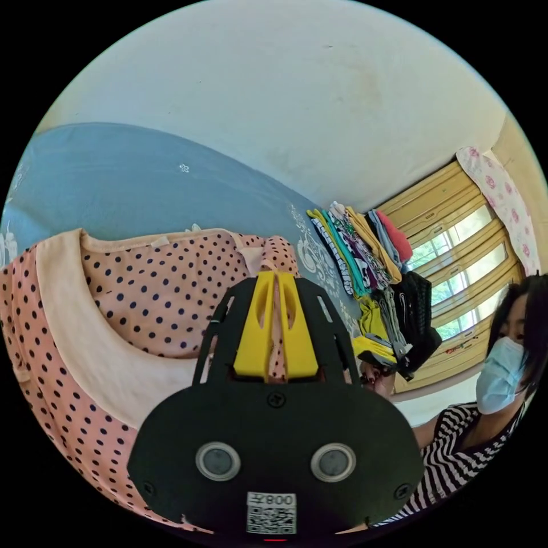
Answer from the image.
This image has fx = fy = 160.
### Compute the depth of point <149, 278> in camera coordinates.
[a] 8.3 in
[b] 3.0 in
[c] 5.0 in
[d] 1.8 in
[c]

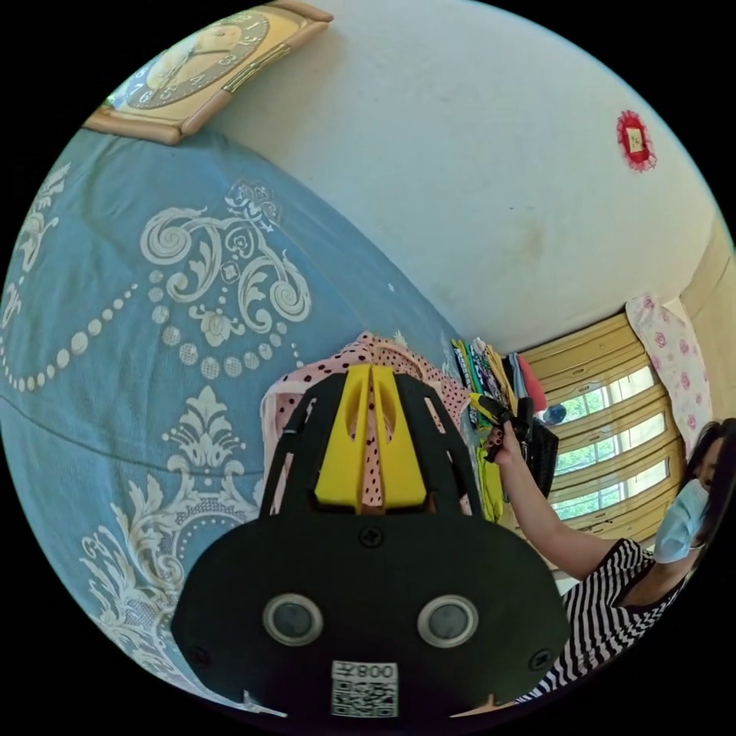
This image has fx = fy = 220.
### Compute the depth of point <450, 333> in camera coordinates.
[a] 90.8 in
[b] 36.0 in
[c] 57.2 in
[b]

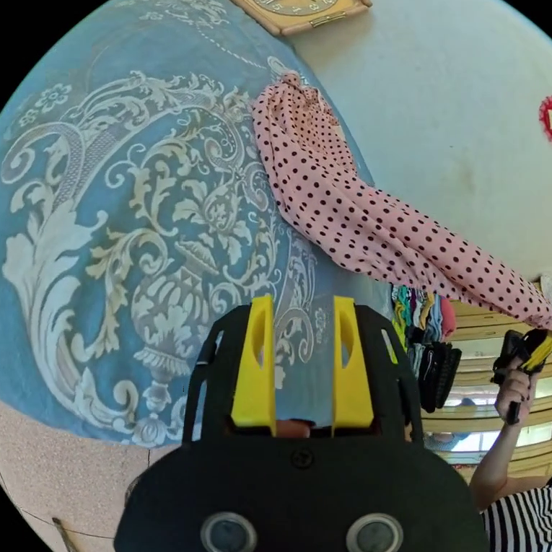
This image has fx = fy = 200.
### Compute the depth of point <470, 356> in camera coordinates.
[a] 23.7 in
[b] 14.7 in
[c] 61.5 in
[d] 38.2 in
[d]

